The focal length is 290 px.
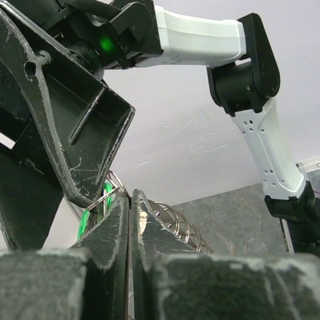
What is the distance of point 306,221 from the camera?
56.7 centimetres

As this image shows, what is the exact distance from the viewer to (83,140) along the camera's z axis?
151mm

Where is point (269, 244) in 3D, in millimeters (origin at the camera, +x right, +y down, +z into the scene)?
(244, 192, 670)

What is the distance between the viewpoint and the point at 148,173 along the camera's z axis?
1.005m

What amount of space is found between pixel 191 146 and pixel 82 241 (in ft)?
2.795

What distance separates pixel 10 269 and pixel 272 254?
692mm

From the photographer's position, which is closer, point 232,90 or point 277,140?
point 232,90

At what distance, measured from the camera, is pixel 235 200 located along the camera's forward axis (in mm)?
869

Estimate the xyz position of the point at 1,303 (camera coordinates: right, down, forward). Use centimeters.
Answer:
(-1.7, 1.5, 2.9)

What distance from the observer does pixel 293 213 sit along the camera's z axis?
556 mm

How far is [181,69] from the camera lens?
82.0 centimetres

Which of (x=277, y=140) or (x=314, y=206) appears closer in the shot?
(x=277, y=140)

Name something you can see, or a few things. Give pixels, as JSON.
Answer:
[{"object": "strung rings", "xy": [175, 223]}]

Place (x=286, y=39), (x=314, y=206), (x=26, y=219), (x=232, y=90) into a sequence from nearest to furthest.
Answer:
(x=26, y=219) → (x=232, y=90) → (x=314, y=206) → (x=286, y=39)

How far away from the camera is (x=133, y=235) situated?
0.092 metres

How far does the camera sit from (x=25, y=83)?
0.487 ft

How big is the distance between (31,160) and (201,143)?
0.743 metres

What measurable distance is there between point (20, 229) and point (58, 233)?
948 millimetres
